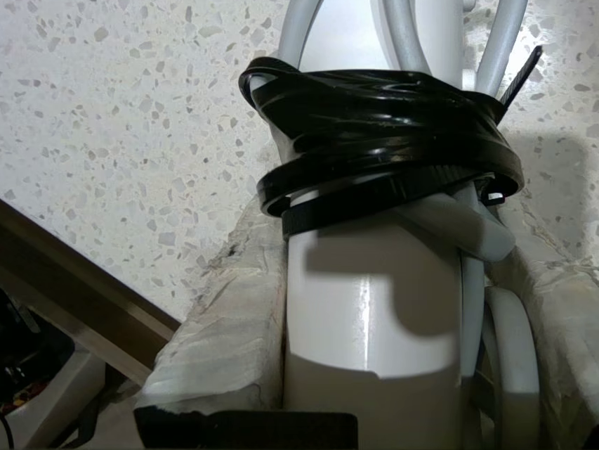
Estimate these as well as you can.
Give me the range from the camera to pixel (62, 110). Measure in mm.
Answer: 156 mm
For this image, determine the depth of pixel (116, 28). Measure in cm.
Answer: 14.9 cm
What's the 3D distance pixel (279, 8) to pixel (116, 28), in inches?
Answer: 2.1 in
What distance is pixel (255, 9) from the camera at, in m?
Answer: 0.140 m
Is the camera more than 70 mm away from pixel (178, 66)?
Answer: yes
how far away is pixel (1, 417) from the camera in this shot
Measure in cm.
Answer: 91.7 cm
